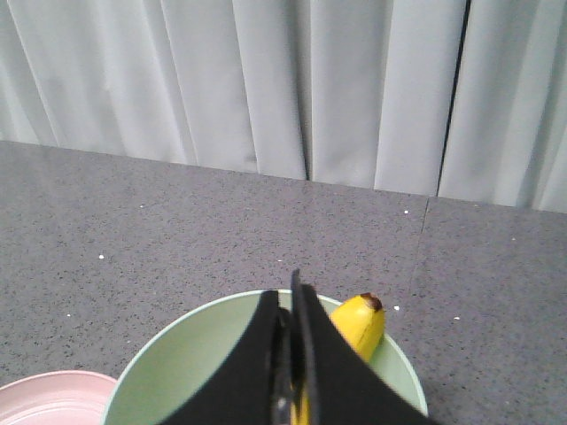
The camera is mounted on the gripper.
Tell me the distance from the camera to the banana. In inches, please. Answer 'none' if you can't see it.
11.5
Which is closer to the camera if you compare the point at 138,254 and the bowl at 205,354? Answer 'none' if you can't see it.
bowl at 205,354
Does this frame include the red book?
no
